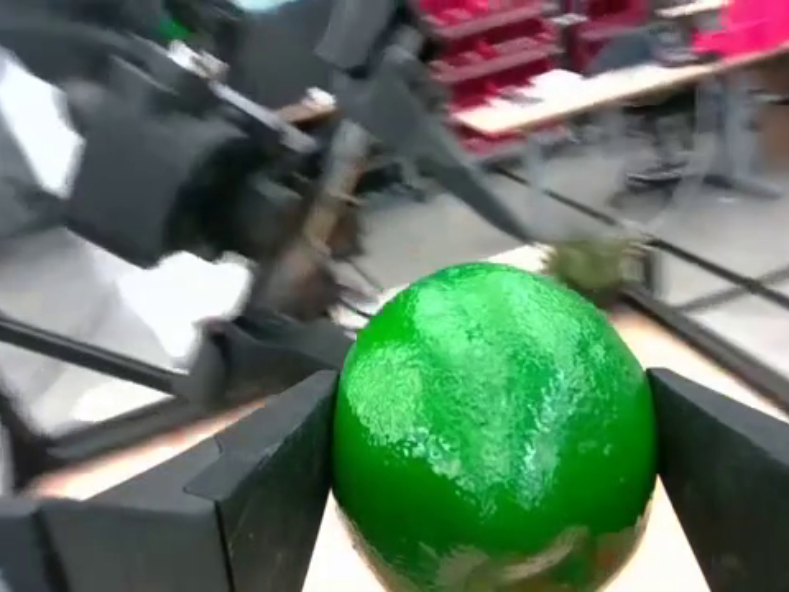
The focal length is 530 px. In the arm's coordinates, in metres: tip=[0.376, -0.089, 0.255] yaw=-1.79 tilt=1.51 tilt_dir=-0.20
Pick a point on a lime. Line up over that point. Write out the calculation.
Lime: pixel (493, 418)
Where the gripper would land: (489, 388)
Offset right in the image ≈ 0.001 m
Offset up in the image ≈ -0.027 m
Image right, in the arm's axes = (cos(yaw), sin(yaw)) = (cos(-1.79), sin(-1.79)) = (-0.217, -0.976)
Image up, in the arm's axes = (-sin(yaw), cos(yaw)) = (0.976, -0.217)
Move = offset right × image right + offset up × image up = 0.001 × (-0.217, -0.976) + (-0.027) × (0.976, -0.217) = (-0.027, 0.005) m
Target = tip + move = (0.376, -0.089) + (-0.027, 0.005) = (0.349, -0.084) m
Length of the move = √((-0.027)² + 0.005²) = 0.027 m
Lined up to begin with (within 0.02 m)? 0.027 ≥ 0.02, so no
